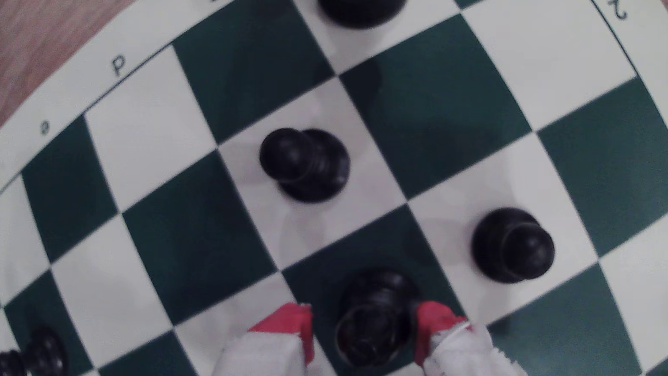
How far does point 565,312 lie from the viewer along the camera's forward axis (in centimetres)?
12.2

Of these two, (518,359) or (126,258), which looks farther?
(126,258)

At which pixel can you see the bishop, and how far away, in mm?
[373, 326], 110 mm

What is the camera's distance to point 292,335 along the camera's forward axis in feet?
0.344

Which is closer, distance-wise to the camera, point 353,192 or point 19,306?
point 353,192

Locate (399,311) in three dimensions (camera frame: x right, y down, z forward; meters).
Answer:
(0.015, 0.028, 0.118)

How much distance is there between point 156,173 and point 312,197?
4.8 cm

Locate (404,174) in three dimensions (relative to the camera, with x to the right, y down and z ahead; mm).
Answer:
(18, -3, 132)

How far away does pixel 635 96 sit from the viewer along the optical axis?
121mm

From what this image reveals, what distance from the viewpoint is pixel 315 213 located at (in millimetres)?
136

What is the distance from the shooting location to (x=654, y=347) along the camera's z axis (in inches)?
4.58

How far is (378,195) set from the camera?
13.3 centimetres

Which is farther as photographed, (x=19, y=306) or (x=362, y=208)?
(x=19, y=306)

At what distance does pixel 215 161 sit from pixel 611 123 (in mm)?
108

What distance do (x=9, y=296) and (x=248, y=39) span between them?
12.9 centimetres

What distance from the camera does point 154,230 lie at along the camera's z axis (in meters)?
0.144

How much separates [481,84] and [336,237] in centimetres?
5.4

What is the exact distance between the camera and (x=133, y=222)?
0.146 metres
